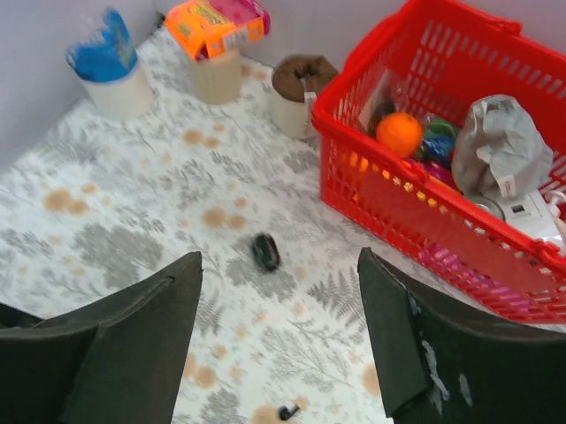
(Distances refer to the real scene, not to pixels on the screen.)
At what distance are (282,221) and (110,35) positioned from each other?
0.411 meters

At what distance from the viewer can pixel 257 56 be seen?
77.6 centimetres

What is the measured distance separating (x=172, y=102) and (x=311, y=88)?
0.305 meters

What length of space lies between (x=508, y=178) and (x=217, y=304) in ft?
1.505

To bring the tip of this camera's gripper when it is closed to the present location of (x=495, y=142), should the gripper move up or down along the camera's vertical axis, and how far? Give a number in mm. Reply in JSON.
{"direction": "up", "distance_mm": 124}

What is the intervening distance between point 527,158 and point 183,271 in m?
0.506

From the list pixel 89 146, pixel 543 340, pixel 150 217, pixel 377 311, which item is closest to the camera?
pixel 543 340

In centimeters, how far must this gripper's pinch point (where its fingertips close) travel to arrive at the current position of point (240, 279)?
42.7

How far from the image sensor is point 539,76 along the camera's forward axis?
509mm

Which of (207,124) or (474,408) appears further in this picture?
(207,124)

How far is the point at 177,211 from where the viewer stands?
1.999 ft

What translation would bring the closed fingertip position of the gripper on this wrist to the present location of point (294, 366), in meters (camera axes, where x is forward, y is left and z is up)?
(0.361, -0.017, -0.203)

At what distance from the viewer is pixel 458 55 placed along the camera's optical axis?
0.557 m

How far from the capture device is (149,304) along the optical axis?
0.092m

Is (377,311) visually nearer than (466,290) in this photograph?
Yes

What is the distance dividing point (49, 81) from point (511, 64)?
2.711 ft

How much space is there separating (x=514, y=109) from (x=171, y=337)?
1.857ft

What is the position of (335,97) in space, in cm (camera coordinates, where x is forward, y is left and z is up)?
(43.5, -6.6, 14.9)

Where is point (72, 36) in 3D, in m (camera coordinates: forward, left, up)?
(0.680, 0.416, 0.355)

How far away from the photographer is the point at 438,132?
0.628 meters

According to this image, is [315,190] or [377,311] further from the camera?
[315,190]

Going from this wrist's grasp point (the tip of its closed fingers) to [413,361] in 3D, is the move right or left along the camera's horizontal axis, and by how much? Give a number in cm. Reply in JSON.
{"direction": "right", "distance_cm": 3.5}

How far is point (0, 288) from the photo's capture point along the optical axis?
53.9 centimetres

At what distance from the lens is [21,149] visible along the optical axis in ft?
2.199

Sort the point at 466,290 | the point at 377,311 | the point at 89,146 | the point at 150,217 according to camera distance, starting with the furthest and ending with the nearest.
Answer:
the point at 89,146 > the point at 150,217 > the point at 466,290 > the point at 377,311

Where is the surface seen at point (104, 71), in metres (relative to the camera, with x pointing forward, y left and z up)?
(0.582, 0.302, 0.244)

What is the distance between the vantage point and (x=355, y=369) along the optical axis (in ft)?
1.681
